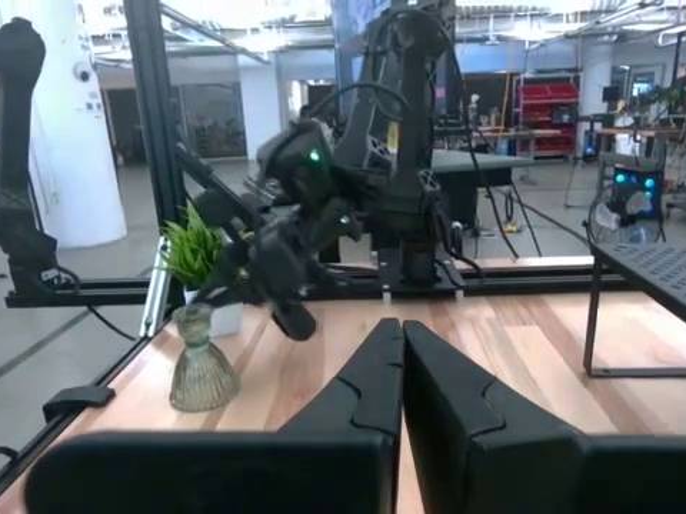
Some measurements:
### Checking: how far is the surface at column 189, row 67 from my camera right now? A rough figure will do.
402 centimeters

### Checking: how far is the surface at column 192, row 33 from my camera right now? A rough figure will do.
397 centimeters

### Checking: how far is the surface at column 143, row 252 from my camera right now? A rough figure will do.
340 centimeters

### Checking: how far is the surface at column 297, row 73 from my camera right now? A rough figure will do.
411 centimeters

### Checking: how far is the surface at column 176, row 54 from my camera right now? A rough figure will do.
399 centimeters

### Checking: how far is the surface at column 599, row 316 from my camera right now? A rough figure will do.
59 centimeters

